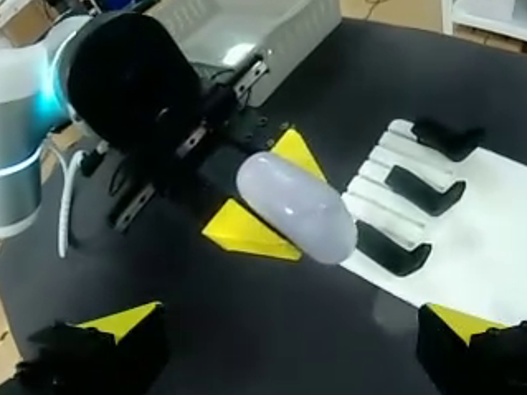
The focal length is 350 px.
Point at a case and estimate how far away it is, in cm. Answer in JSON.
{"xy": [296, 207], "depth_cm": 12.2}
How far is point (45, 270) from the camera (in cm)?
37.0
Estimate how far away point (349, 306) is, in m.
0.260
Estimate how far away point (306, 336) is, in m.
0.255
